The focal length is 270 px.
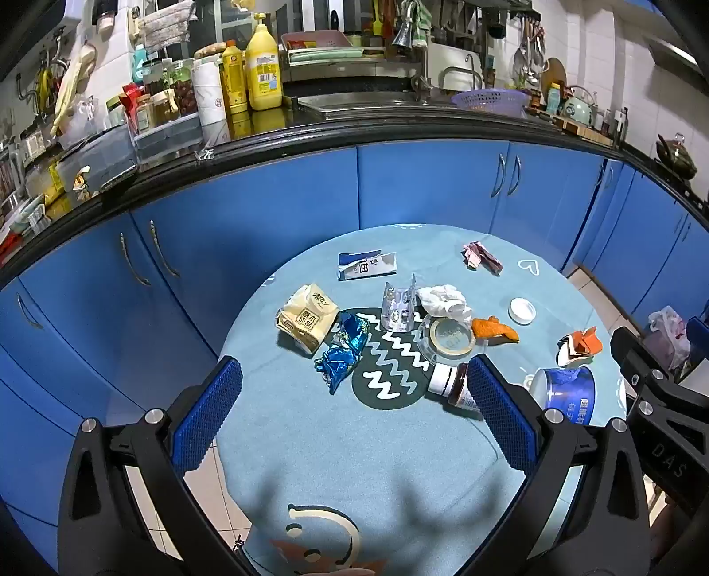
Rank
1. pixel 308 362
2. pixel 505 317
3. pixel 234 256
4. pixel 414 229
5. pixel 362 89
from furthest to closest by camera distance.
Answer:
pixel 362 89
pixel 414 229
pixel 234 256
pixel 505 317
pixel 308 362

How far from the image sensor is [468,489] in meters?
0.183

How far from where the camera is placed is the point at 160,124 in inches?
20.11

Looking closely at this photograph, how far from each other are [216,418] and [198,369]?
0.629m

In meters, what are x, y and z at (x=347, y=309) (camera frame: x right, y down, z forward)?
(-0.008, 0.031, 0.352)

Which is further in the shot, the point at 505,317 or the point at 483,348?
the point at 505,317

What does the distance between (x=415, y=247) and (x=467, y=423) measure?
0.292 m

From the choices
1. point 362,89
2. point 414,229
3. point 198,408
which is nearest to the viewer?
point 198,408

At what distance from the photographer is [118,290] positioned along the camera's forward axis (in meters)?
0.363

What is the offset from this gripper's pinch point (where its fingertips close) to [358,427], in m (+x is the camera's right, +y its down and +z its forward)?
(0.005, 0.103, 0.109)

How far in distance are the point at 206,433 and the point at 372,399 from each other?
21.1 centimetres

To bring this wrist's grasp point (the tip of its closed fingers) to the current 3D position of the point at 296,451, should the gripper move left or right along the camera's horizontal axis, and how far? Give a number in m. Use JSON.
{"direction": "left", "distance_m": 0.054}

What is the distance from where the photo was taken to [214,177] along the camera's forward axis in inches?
13.28

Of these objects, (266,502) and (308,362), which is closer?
(266,502)

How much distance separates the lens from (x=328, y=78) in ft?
2.344

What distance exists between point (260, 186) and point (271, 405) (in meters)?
0.302

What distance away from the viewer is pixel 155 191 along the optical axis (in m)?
0.303

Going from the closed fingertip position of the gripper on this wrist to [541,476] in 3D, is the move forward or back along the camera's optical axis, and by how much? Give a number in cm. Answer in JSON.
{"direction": "back", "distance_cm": 8.8}

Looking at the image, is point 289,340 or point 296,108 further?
point 296,108

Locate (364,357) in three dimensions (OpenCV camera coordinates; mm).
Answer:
(13, 80, 298)

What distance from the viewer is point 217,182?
0.342 m

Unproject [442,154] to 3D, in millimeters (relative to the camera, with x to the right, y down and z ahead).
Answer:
(166, -245, 453)

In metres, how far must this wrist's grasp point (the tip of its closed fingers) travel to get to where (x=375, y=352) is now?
0.178

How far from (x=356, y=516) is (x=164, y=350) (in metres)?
0.541

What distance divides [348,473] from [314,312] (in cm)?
18.2

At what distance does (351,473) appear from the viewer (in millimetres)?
206

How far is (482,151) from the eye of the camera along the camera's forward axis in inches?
18.76
